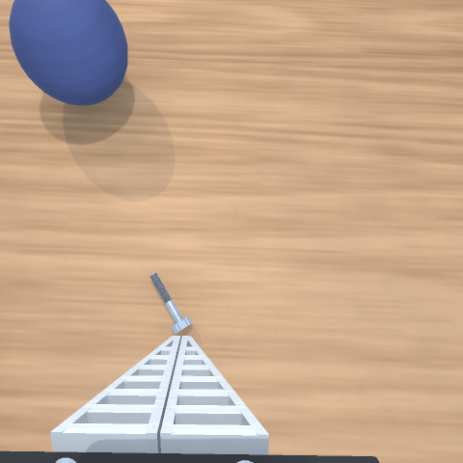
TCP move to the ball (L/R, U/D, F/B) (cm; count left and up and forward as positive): [+5.3, +12.1, +3.9]
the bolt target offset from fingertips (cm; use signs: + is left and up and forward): [+0.7, +0.5, +2.2]
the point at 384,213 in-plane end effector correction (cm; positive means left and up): [-10.7, +4.4]
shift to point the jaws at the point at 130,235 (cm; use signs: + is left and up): [+3.0, +3.3]
